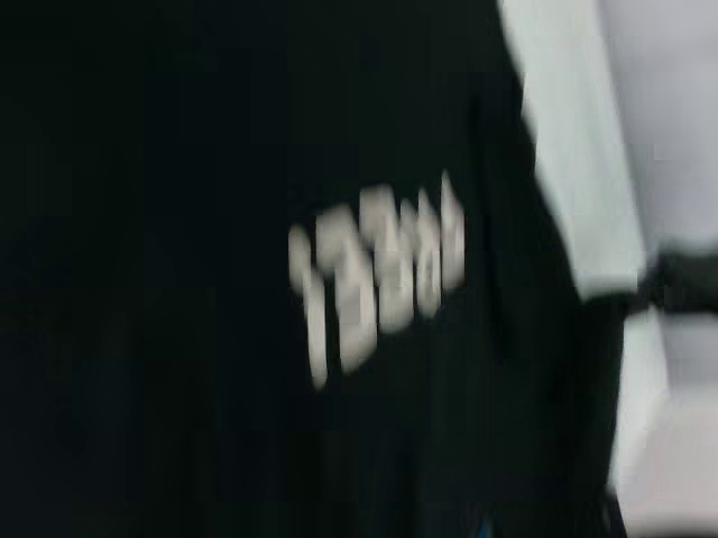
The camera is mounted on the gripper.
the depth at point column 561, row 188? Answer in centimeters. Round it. 62 cm.
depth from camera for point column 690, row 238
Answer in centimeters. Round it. 89 cm.
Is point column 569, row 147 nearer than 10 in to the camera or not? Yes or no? No.
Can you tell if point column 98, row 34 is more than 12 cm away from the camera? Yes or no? Yes.
